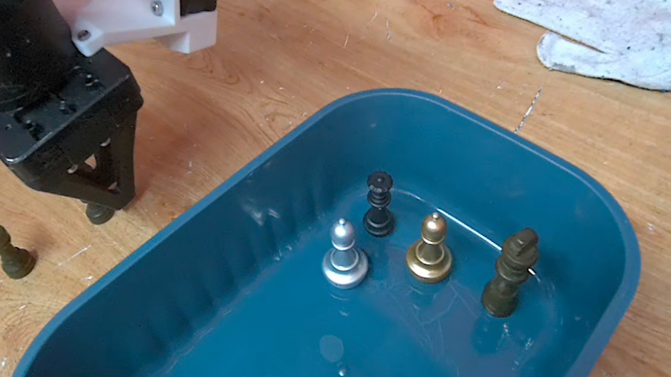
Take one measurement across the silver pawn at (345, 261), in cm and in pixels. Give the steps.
Actual size ≈ 3.4 cm
Endpoints: (340, 287), (354, 228)
Size in the image = √((354 − 340)² + (287 − 228)²) = 61 px
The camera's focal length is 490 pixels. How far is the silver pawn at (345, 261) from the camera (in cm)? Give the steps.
Depth = focal length × actual size / size in the image = 490 × 3.4 / 61 = 27.3 cm
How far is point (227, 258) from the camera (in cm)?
25.7
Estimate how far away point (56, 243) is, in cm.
31.2
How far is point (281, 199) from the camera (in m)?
0.270
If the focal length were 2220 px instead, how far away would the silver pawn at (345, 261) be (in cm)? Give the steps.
Depth = focal length × actual size / size in the image = 2220 × 3.4 / 61 = 123.7 cm
